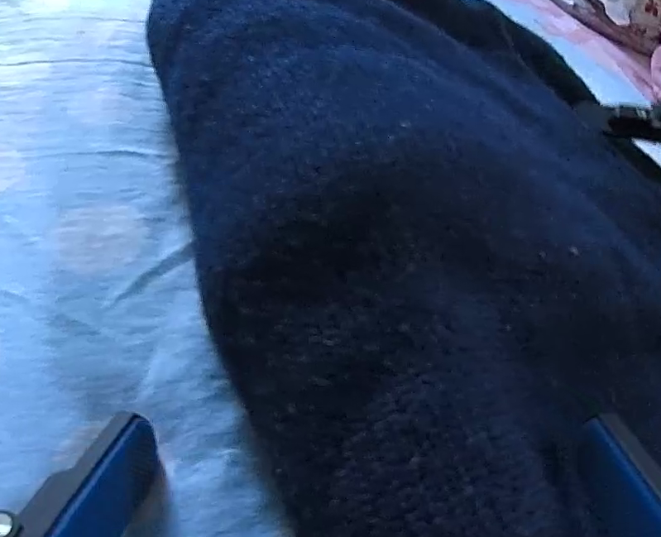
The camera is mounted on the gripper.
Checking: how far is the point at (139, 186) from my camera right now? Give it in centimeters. 15.8
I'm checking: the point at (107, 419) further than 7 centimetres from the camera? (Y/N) Y
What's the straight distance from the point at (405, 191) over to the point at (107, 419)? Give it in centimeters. 8.7
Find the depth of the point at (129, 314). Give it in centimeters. 12.7
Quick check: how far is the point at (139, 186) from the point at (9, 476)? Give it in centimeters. 10.1
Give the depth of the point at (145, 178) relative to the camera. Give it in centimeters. 16.2
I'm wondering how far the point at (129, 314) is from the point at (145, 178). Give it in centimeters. 5.6
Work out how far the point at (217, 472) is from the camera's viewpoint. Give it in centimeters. 10.9
